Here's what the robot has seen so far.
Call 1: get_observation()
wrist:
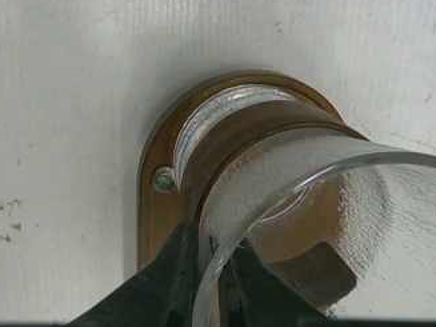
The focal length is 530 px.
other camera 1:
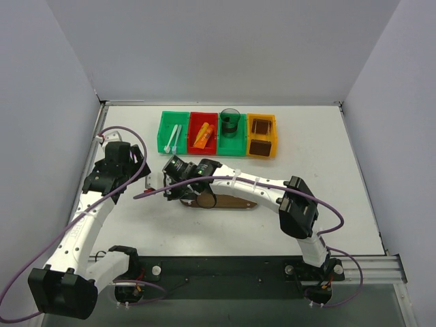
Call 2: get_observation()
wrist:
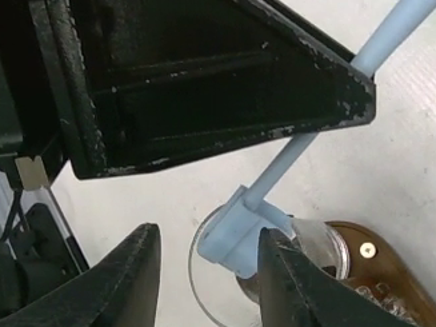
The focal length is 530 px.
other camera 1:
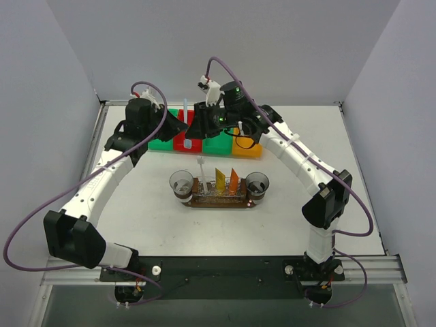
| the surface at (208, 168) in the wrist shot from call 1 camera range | 163 mm |
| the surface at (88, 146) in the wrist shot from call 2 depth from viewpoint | 138 mm |
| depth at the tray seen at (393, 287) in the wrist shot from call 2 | 376 mm |
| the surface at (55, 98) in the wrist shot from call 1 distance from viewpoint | 227 mm |
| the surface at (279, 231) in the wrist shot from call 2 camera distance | 138 mm |
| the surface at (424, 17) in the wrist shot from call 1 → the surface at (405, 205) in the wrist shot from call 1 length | 138 mm |
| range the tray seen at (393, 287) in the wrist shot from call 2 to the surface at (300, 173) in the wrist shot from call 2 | 127 mm |
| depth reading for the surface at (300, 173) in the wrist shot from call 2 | 457 mm |
